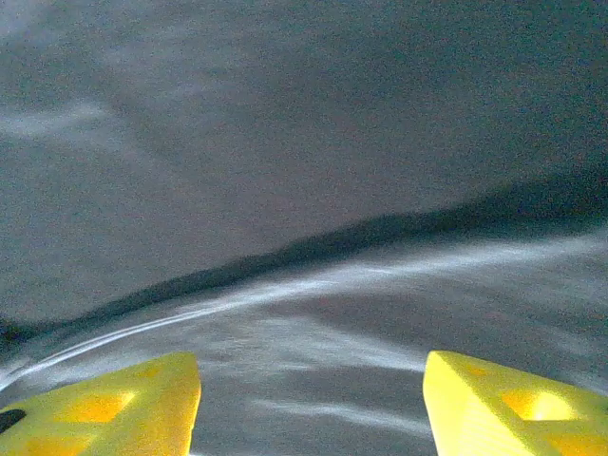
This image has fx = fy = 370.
> What depth would a depth sensor at the camera report for the spot at (237, 322)?
A: 11.4 cm
B: 22.2 cm
B
> What's the front-to-back distance from the spot at (465, 39) to the spot at (51, 240), relative to the camera?
A: 27.0 cm
B: 12.7 cm
C: 6.0 cm
D: 57.6 cm
B
> Give me the depth of the spot at (74, 168).
A: 63.0 cm
B: 102.8 cm
C: 38.6 cm
D: 23.7 cm
D
> Can you tell how far the spot at (89, 41) is from the camera?
A: 54.7 cm
B: 20.4 cm
C: 89.4 cm
D: 33.4 cm
B
> Could you estimate how far the spot at (517, 95) is from the camera?
A: 25.1 cm
B: 13.8 cm
B
> For this image, determine the depth of the spot at (446, 25).
A: 14.0 cm
B: 25.7 cm
C: 47.1 cm
A
